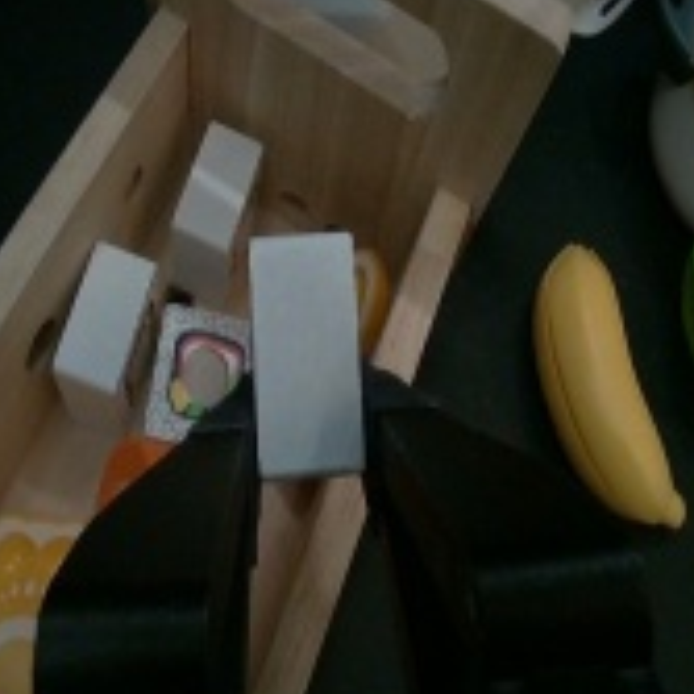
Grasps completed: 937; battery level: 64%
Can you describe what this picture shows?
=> A black gripper holds a pale rectangular block over a wooden box containing similar blocks and other small items, with a banana on the dark surface beside it.
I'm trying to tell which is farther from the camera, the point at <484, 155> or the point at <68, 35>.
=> the point at <68, 35>
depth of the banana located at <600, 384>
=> around 0.249 m
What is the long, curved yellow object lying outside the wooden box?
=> A banana
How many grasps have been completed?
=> 937 grasps
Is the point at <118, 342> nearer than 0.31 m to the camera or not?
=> yes
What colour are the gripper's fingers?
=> Black
